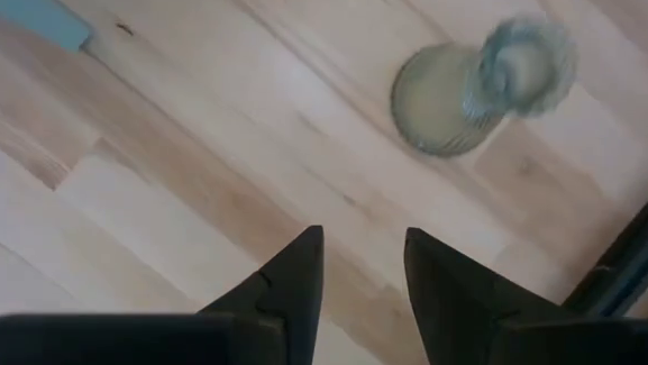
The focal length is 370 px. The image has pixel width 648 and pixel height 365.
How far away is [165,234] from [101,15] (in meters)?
0.136

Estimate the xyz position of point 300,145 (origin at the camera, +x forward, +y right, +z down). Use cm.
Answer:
(22.9, -1.5, -2.3)

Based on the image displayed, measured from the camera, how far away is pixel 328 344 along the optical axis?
9.40 inches

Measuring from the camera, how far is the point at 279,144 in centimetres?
22.9

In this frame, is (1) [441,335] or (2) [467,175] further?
(2) [467,175]

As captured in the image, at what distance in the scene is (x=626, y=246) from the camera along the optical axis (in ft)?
0.775

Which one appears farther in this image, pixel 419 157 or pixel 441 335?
pixel 419 157

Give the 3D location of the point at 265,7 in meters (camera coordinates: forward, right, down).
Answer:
(0.223, -0.035, -0.107)

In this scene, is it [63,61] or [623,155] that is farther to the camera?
[623,155]

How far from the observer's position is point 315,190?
9.12 inches

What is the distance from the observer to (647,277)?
229 mm

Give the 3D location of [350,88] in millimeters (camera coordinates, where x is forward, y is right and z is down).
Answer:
(229, 17, -59)

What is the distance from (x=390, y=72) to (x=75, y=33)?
0.624ft

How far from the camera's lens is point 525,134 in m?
0.236

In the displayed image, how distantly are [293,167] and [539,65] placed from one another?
16.4 centimetres

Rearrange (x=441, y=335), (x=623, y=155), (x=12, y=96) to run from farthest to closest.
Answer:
1. (x=623, y=155)
2. (x=12, y=96)
3. (x=441, y=335)

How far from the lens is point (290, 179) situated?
0.230 m

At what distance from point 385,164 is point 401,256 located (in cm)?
6.1

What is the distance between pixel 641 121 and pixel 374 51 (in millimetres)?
185

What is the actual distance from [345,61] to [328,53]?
1.1cm

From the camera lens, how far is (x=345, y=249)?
0.772 feet

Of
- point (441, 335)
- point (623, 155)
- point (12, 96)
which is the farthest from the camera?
point (623, 155)

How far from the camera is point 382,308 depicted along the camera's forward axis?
0.239 metres
